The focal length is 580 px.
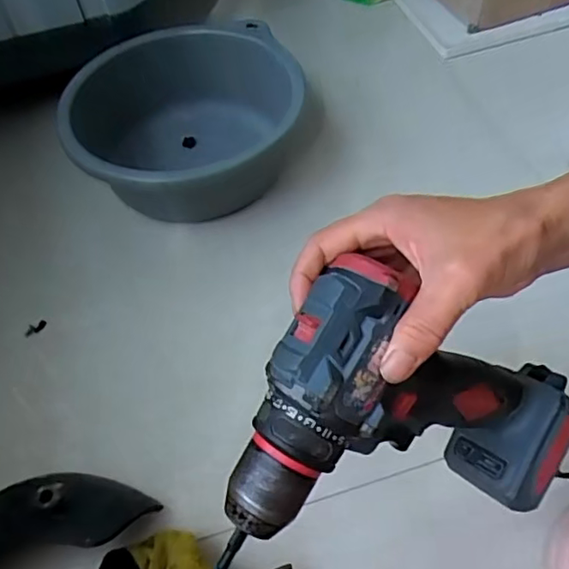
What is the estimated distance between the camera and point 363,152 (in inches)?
29.00

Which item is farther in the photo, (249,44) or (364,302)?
(249,44)

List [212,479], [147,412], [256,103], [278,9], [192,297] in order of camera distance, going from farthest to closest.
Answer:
[278,9] → [256,103] → [192,297] → [147,412] → [212,479]

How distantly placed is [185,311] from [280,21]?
0.697 m

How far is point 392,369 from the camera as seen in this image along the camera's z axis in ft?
0.871

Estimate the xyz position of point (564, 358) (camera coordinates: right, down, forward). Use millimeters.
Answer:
(251, 67, 517)

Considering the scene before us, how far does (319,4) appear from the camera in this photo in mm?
1011

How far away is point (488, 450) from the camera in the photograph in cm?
35.5

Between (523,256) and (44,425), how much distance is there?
0.450 m

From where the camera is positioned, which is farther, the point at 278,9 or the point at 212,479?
the point at 278,9

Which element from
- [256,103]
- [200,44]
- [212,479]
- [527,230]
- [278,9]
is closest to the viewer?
[527,230]

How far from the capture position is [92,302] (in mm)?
624

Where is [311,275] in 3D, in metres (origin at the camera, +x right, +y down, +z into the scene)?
(0.014, -0.005, 0.301)

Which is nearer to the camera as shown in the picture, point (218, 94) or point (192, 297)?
point (192, 297)

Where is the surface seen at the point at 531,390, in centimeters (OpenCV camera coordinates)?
(15.1, 6.5, 35.2)

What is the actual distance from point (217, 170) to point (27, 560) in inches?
14.82

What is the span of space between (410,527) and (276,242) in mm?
330

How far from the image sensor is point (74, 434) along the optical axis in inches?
20.75

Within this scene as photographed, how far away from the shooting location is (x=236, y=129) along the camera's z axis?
78.8 cm

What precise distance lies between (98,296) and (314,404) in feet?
1.409

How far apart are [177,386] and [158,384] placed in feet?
0.064

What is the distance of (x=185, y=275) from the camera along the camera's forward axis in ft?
2.098

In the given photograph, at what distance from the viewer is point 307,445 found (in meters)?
0.268
